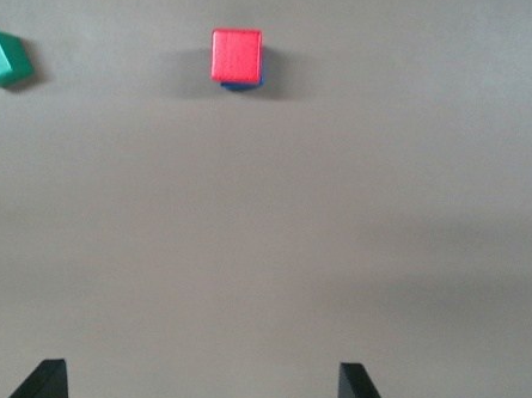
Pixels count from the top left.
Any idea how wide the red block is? 4.9 centimeters
